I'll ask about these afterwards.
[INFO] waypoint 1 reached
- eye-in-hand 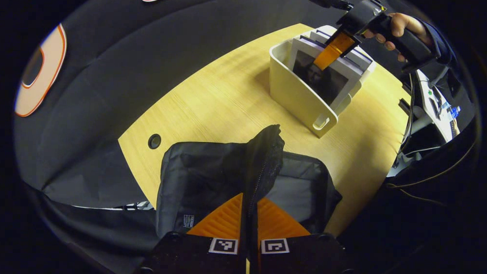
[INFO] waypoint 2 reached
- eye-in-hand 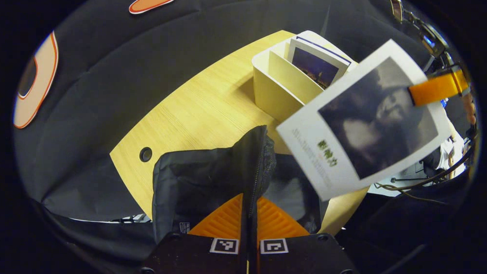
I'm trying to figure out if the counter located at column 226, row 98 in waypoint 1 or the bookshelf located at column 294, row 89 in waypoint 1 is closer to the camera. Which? The bookshelf
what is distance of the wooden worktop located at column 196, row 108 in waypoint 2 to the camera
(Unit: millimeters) About 528 mm
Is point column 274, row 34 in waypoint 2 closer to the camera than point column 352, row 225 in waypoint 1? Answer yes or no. No
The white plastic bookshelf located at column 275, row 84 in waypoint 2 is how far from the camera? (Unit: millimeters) About 357 mm
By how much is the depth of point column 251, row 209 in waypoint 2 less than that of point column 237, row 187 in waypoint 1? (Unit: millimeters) 262 mm
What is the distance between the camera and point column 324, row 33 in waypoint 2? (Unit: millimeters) About 764 mm
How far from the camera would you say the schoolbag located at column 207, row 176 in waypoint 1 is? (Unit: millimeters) About 377 mm
